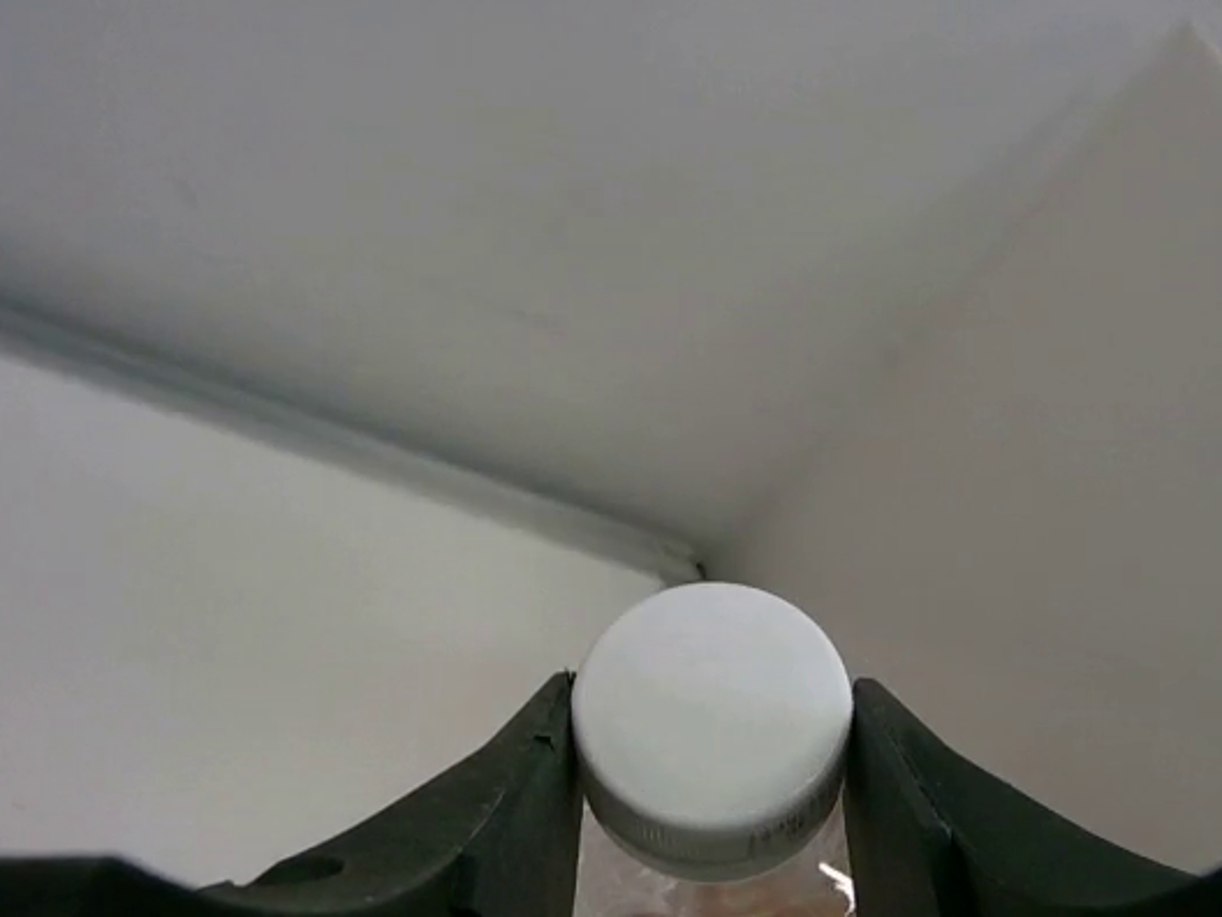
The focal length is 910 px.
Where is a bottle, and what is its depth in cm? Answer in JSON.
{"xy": [681, 869], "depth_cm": 12.2}
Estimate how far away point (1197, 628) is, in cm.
41.5
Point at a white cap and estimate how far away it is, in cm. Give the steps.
Position in the image: (711, 700)
Opposite edges: (711, 584), (711, 878)
Apparent size = 878 - 584 = 294 px
Physical size ~ 4.2 cm
Distance from the camera = focal length * physical size / apparent size = 910 * 4.2 / 294 = 13.0 cm
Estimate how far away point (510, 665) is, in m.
0.682
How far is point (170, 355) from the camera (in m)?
0.679
